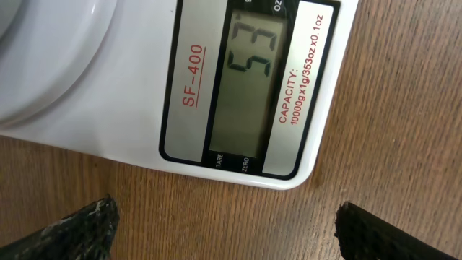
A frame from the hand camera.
Operator: distance left right from fingers to the display at (257, 29)?
Robot: 10 mm to the right, roughly.
Operator: is it lined up with the scale at (180, 87) within 32 mm or not
(yes/no)
Robot: No.
Operator: Homework: given the wrist camera view, must the robot's hand move up or down to point directly at the display at (257, 29)?
Robot: Head up to aim at the display at (257, 29).
